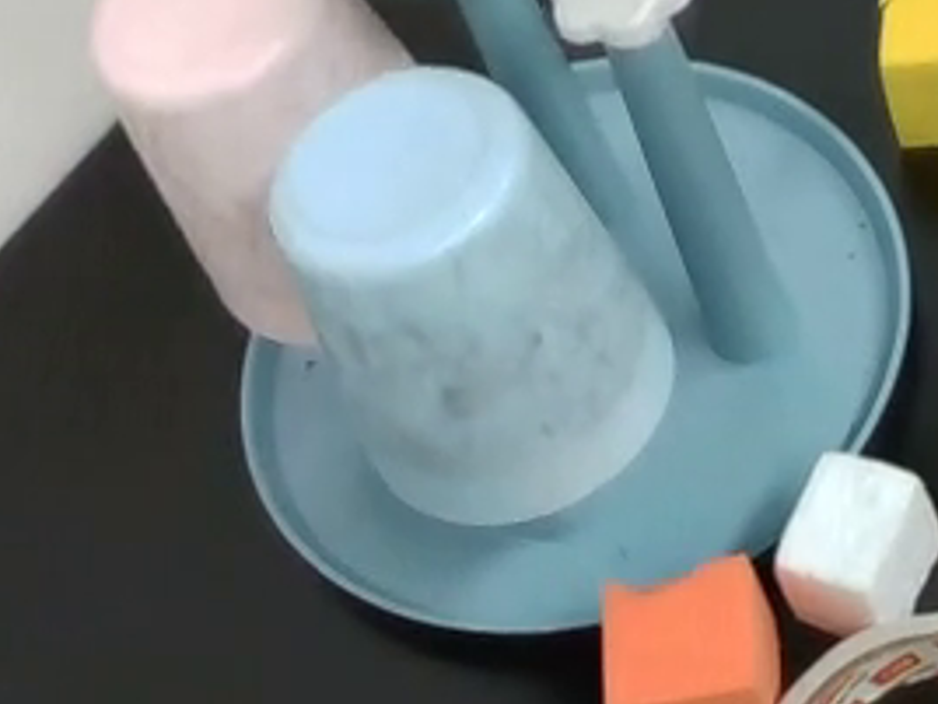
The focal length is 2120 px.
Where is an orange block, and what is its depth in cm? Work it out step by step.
Position in the image: (691, 653)
Endpoints: (604, 677), (777, 649)
Apparent size = √((777 − 604)² + (677 − 649)²) = 175 px
Real size ≈ 4.2 cm
Depth = focal length × real size ÷ apparent size = 2120 × 4.2 ÷ 175 = 50.9 cm
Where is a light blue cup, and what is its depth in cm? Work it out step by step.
Position in the image: (498, 348)
Endpoints: (330, 111), (586, 495)
Apparent size = √((586 − 330)² + (495 − 111)²) = 462 px
Real size ≈ 10.3 cm
Depth = focal length × real size ÷ apparent size = 2120 × 10.3 ÷ 462 = 47.3 cm
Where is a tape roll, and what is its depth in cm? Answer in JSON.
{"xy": [887, 660], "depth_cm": 51.4}
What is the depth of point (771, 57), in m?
0.637
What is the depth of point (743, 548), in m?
0.546
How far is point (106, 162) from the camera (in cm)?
66.3
